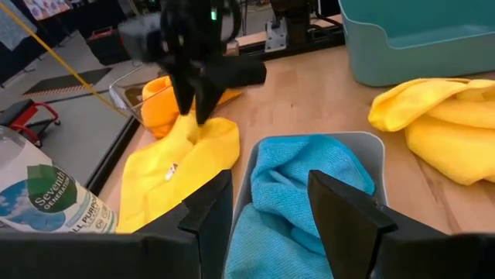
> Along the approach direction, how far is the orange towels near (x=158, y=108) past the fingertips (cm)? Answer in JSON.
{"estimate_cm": 34.7}
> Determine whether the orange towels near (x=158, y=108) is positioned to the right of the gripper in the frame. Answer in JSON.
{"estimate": false}
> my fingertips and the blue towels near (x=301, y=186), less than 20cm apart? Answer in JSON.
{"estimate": true}
